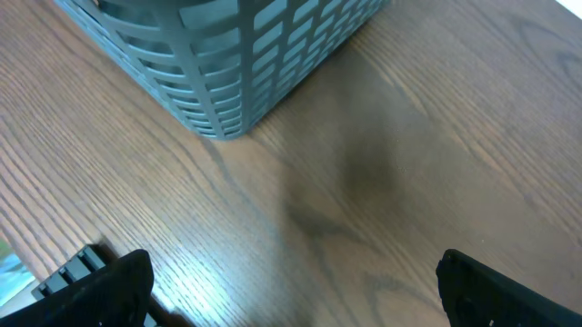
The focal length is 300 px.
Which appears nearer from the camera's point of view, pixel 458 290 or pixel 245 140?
pixel 458 290

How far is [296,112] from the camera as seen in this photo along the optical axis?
0.374m

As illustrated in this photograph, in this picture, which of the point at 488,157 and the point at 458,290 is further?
the point at 488,157

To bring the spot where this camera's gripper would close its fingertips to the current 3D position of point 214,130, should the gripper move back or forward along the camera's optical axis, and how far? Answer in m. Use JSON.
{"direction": "forward", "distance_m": 0.193}

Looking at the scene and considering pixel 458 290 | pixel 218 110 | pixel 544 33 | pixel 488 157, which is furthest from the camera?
pixel 544 33

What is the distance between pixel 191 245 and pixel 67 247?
125 millimetres

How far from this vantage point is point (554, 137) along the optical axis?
0.406 meters

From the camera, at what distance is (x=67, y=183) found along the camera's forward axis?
0.320m

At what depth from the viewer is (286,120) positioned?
36.9 cm

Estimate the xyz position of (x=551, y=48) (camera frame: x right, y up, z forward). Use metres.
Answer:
(0.398, 0.179, 0.452)

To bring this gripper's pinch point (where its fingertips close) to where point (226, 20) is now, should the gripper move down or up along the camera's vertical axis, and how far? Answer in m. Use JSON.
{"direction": "up", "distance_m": 0.099}

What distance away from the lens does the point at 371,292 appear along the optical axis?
0.324 m

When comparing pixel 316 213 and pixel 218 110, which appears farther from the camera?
pixel 316 213

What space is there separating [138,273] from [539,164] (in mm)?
484

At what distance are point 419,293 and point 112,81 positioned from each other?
0.440 m

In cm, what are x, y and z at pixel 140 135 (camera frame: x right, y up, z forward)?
(-17.9, 3.3, 34.3)

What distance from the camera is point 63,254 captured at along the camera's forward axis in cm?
30.1

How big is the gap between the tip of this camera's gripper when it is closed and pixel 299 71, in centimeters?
24.5

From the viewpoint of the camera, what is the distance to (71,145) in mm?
331

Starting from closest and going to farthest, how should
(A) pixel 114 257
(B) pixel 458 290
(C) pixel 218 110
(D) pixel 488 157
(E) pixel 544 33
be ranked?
(B) pixel 458 290, (C) pixel 218 110, (A) pixel 114 257, (D) pixel 488 157, (E) pixel 544 33

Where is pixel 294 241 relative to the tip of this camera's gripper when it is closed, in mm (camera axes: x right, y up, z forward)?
(1, -52, 235)

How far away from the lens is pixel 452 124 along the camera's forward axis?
1.294 ft

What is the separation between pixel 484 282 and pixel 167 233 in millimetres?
309

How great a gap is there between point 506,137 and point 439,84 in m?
0.114

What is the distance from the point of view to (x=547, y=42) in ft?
1.491

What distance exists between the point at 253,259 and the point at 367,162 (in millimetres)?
178

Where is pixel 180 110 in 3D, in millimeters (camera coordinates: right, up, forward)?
(-97, 46, 251)
